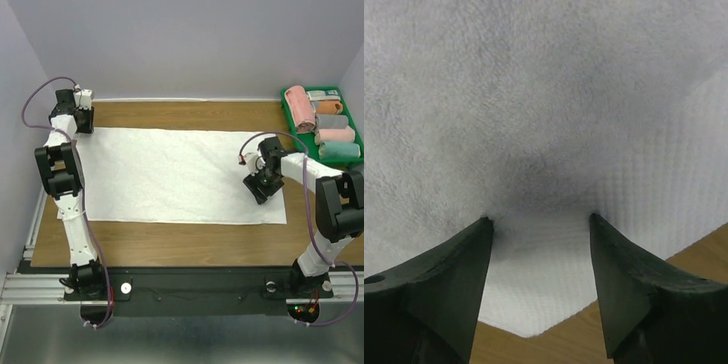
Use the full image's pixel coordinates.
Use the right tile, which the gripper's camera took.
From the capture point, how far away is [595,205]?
14.4cm

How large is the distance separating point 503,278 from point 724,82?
14.8 centimetres

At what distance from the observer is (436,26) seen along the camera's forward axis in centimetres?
9.5

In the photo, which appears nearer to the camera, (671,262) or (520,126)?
(520,126)

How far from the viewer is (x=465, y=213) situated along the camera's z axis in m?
0.14

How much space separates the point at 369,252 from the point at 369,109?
8.6cm

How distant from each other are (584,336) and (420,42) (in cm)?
22.1

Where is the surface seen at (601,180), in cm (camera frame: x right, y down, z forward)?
(2.5, 0.0, 13.5)

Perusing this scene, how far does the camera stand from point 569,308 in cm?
20.3

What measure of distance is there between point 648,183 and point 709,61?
55 mm

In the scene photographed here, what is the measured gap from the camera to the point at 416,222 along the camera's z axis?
148 millimetres

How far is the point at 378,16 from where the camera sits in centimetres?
9.3

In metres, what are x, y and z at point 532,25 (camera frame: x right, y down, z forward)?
(-0.004, -0.050, 0.095)

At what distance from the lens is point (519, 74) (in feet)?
0.34

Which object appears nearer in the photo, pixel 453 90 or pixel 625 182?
pixel 453 90

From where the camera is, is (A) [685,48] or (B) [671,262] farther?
(B) [671,262]

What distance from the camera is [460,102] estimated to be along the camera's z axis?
0.363ft
